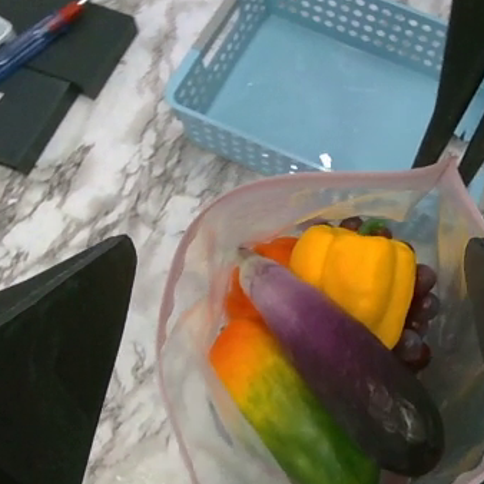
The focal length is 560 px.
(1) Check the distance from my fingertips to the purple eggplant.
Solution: ~99 mm
